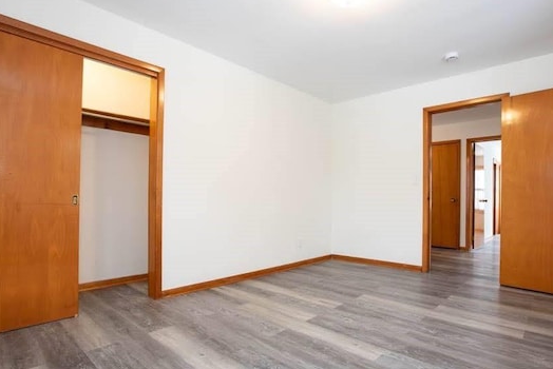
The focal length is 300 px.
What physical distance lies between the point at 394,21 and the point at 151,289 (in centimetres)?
336

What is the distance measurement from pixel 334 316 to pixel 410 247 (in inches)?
88.4

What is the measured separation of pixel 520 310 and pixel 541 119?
2.03 m

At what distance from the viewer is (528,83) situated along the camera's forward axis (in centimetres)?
341

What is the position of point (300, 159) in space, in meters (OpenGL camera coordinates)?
(0.36, 0.37, -4.59)

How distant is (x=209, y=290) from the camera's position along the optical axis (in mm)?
3209

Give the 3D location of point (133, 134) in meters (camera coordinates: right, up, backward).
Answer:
(-1.70, 0.59, -3.63)

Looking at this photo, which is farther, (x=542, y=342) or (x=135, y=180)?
(x=135, y=180)

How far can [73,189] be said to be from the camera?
247cm

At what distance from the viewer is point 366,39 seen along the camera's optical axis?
3041 millimetres

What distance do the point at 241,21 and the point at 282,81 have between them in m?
1.52

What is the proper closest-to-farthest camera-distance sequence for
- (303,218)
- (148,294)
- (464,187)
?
1. (148,294)
2. (303,218)
3. (464,187)

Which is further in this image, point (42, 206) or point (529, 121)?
point (529, 121)

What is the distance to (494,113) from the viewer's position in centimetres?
545

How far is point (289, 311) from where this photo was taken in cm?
259

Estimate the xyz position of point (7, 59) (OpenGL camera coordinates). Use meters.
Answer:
(-1.91, 0.89, -2.20)

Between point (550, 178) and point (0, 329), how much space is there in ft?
16.6

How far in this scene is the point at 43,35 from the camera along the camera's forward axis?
2325mm

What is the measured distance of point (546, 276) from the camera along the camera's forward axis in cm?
310

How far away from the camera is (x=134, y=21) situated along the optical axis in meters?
2.83

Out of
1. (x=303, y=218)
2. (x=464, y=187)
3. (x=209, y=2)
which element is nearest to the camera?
(x=209, y=2)

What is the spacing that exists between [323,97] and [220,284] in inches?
129
